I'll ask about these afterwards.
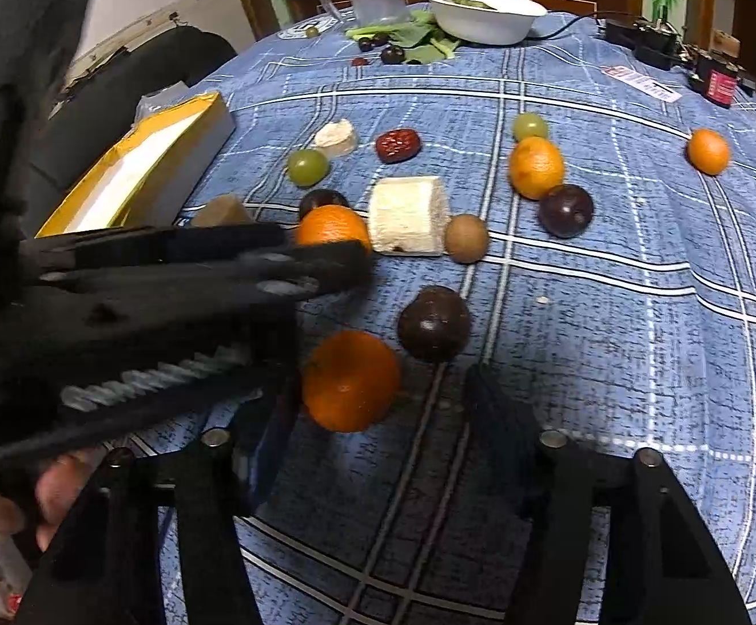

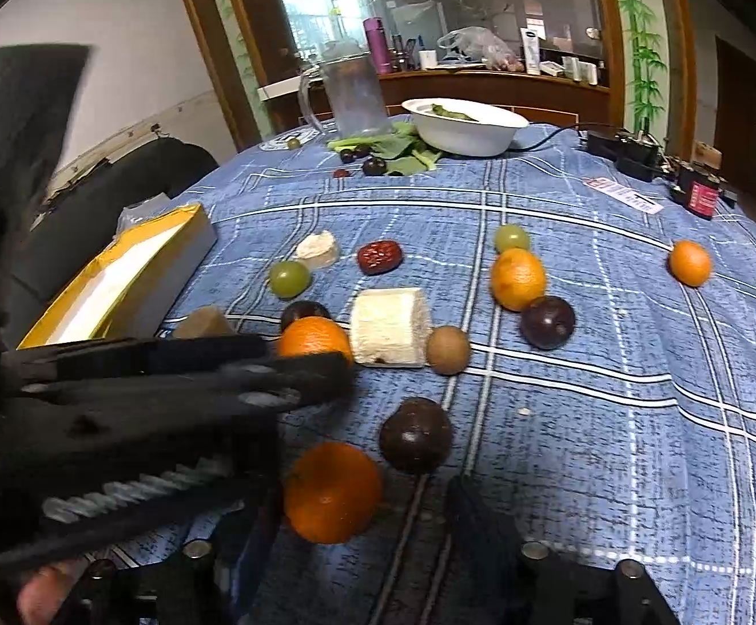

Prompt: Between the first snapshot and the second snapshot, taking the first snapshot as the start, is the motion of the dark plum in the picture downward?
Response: Yes

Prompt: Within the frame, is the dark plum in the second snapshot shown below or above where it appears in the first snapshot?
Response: Below

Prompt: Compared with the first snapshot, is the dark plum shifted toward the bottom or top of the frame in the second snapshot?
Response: Bottom

